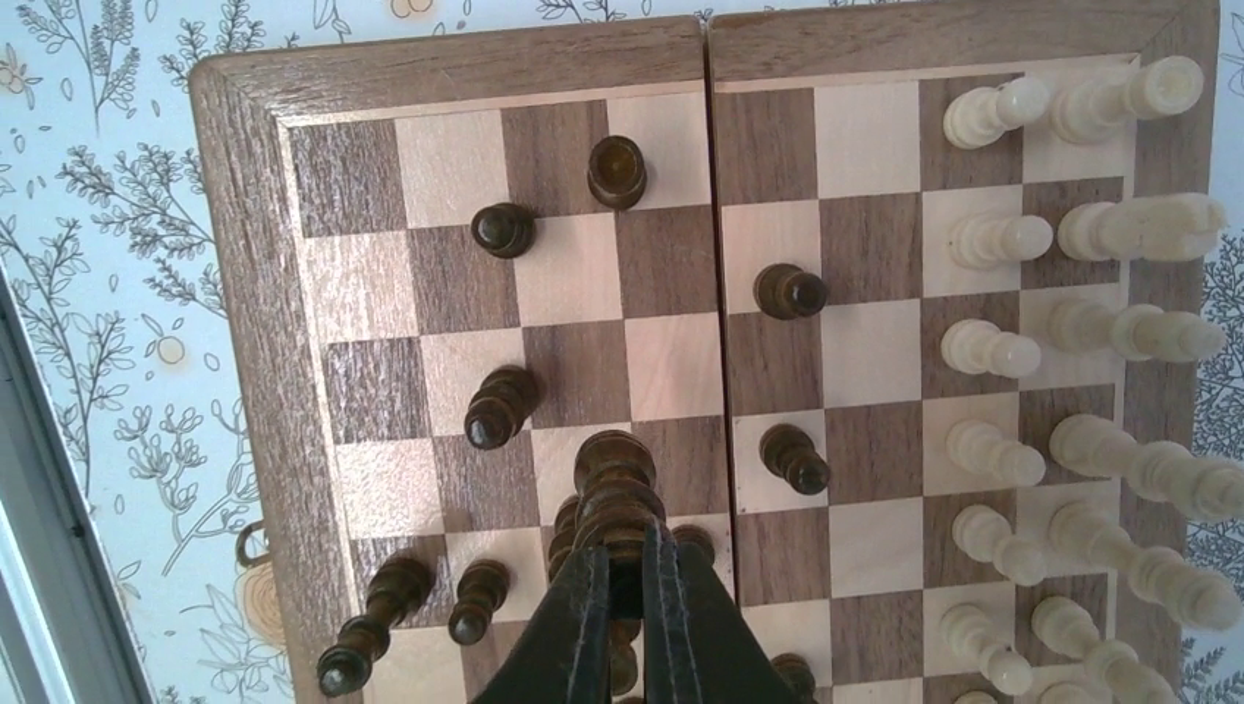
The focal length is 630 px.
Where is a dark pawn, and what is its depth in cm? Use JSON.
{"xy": [792, 292], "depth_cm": 15.7}
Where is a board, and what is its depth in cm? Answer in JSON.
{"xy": [368, 138], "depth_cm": 17.6}
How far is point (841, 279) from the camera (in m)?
0.18
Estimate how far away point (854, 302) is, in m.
0.18
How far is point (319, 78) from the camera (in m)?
0.17
